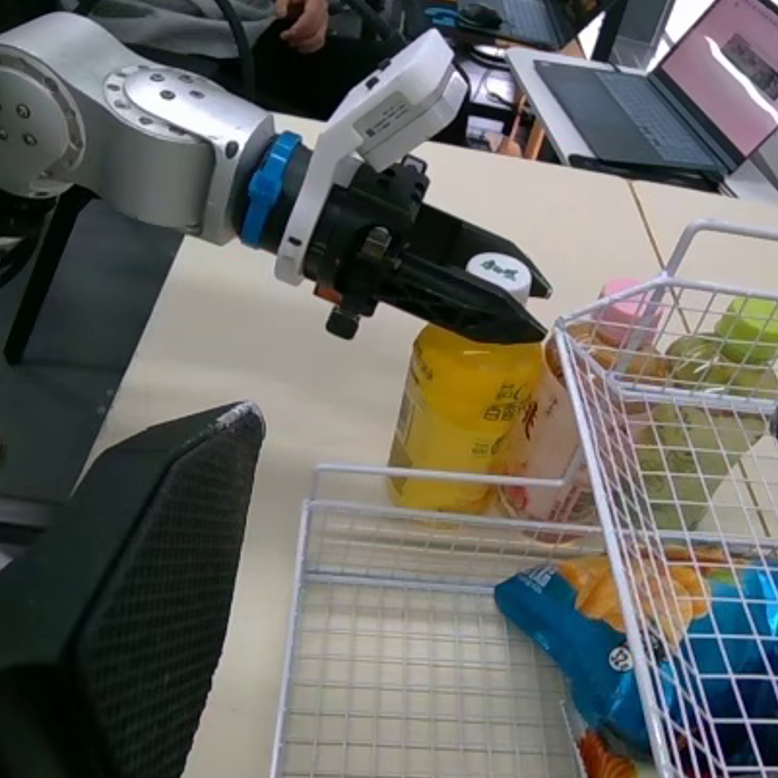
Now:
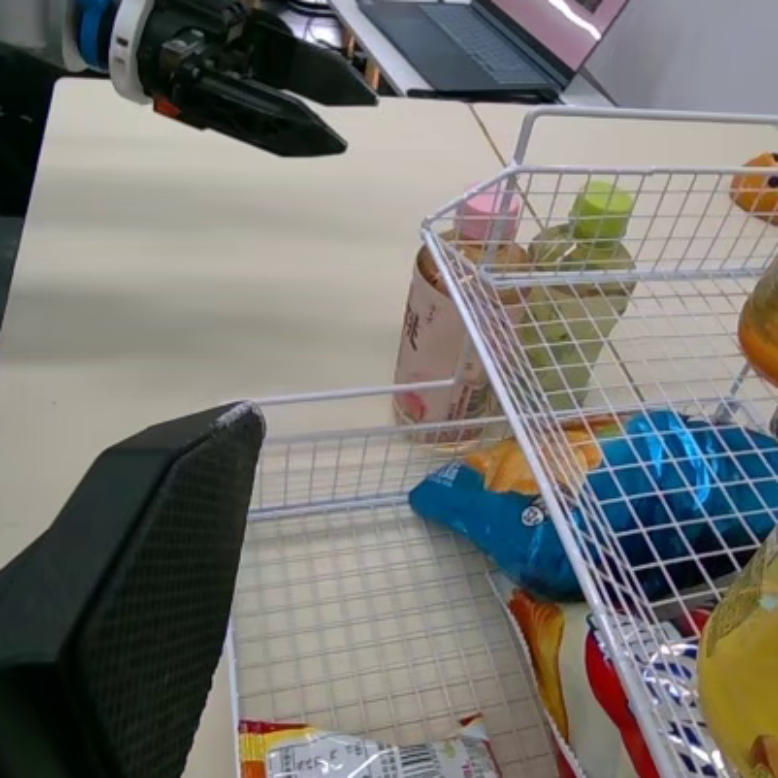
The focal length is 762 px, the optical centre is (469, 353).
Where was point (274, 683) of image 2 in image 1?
[318, 767]
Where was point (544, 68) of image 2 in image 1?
[713, 150]
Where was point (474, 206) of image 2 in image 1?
[615, 309]
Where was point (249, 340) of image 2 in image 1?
[365, 392]
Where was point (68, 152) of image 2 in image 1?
hidden
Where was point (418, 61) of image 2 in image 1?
[584, 127]
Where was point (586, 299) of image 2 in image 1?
[721, 426]
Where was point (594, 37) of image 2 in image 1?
[772, 124]
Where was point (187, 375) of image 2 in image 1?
[299, 417]
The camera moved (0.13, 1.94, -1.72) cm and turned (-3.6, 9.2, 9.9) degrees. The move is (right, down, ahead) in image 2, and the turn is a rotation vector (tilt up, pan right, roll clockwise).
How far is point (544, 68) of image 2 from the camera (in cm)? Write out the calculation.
In image 1: (713, 150)
Lens distortion: small
With the camera's turn undone = (713, 150) rotated by (3.6, -9.2, -9.9) degrees = (546, 77)
Disparity in y = 77 - 68 = 9 px, too small to triangulate
Depth ≈ 101.8 cm
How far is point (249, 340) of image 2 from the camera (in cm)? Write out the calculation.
In image 1: (365, 392)
Lens distortion: small
With the camera's turn undone = (365, 392) rotated by (3.6, -9.2, -9.9) degrees = (242, 373)
Disparity in y = 373 - 340 = 33 px
Pixels from centre = 373 - 353 = 20 px
Depth = (focal length × move down - pixels from centre × move ahead) / disparity = (762 × 1.94 - 20 × (-1.72)) / 33 = (1478.28 - (-34.4)) / 33 = 1512.68 / 33 = 45.8 cm
